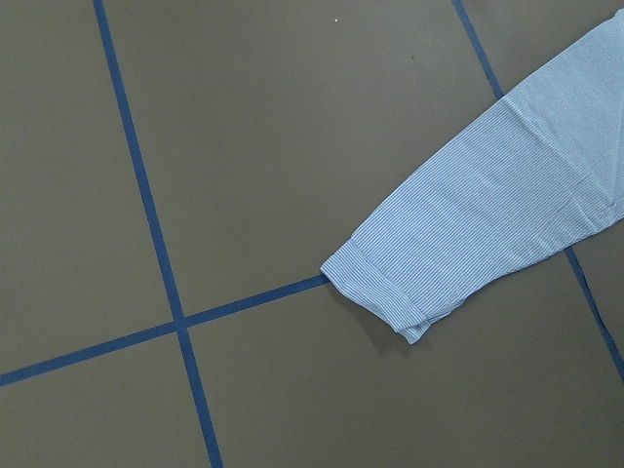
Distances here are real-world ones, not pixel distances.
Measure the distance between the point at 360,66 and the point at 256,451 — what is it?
16.05 inches

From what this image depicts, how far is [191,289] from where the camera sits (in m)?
0.432

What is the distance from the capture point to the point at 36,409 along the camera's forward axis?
39.5 cm

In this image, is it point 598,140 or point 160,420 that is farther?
point 598,140

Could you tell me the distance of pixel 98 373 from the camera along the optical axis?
1.334 feet

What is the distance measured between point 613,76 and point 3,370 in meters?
0.711

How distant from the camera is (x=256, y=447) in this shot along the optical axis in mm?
405

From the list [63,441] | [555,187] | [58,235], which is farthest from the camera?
[555,187]

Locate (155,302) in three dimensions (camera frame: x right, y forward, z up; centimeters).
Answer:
(-14.7, 42.6, -6.2)

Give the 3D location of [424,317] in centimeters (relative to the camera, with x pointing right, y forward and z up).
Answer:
(10.6, 42.8, -7.6)

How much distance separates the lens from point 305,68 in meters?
0.499

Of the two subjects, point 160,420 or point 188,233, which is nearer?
point 160,420

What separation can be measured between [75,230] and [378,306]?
29.9 centimetres

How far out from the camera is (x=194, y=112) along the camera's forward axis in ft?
1.557

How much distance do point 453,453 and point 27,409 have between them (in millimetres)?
384

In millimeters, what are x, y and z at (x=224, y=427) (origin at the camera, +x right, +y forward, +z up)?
(-79, 406, -171)

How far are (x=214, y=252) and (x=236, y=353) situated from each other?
9.9cm

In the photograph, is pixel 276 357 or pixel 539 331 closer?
pixel 276 357

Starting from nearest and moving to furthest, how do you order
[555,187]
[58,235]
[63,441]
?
[63,441] < [58,235] < [555,187]

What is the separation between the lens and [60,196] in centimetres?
44.1

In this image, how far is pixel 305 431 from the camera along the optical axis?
0.411 m

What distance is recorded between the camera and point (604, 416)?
0.439 meters

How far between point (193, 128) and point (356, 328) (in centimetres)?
26.2
